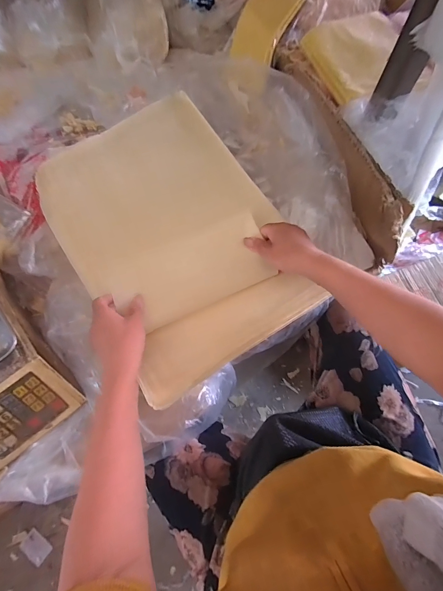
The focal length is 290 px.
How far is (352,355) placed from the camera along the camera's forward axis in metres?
0.49

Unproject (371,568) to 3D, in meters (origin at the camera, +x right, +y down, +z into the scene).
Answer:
(0.111, 0.202, 0.217)

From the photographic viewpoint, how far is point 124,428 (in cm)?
32.7

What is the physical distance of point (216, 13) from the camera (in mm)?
635

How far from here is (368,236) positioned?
1.747 ft

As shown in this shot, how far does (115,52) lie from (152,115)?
0.16 meters

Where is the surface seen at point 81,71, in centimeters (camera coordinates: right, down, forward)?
(-30.3, -48.4, 63.3)

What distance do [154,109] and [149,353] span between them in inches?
18.80

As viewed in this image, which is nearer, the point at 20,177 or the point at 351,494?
the point at 351,494

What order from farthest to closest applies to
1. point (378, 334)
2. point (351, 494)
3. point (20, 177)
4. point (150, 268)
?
point (20, 177), point (150, 268), point (378, 334), point (351, 494)

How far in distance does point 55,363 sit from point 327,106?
596mm

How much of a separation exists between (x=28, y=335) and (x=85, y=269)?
4.99 inches

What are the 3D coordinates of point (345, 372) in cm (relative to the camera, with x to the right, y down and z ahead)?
(20.7, 12.9, 49.0)

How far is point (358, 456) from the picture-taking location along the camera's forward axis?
0.34 metres

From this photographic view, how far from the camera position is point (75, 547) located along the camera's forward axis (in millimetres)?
274

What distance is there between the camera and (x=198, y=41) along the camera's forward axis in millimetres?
656

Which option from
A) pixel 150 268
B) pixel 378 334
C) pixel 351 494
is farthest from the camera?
pixel 150 268

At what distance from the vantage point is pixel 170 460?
458 mm

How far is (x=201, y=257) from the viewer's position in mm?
482

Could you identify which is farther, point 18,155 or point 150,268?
point 18,155

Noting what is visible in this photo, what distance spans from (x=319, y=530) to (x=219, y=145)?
0.56 meters

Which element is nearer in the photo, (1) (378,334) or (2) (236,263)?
(1) (378,334)

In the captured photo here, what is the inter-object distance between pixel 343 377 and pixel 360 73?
0.54 m
